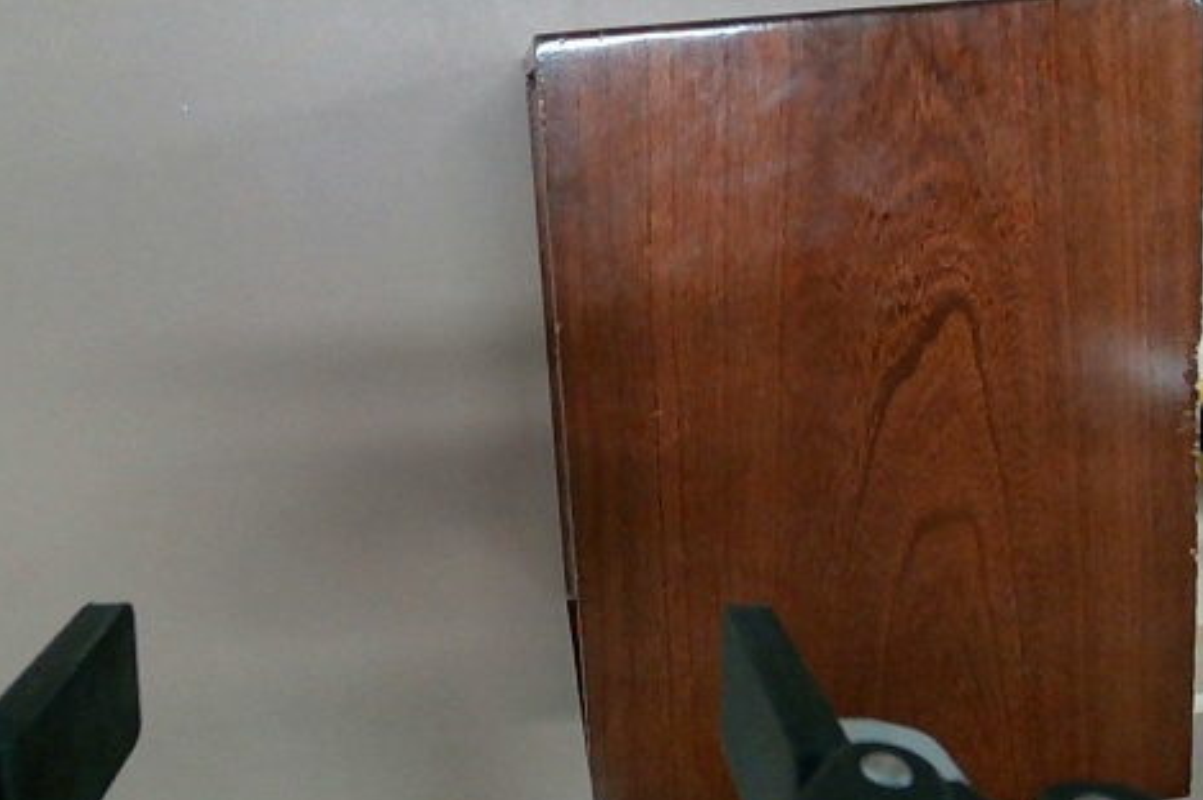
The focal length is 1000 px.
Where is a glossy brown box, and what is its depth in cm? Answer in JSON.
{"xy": [875, 257], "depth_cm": 38.6}
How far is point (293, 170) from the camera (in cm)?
58.8
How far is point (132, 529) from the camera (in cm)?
62.0
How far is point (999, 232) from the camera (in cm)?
38.5
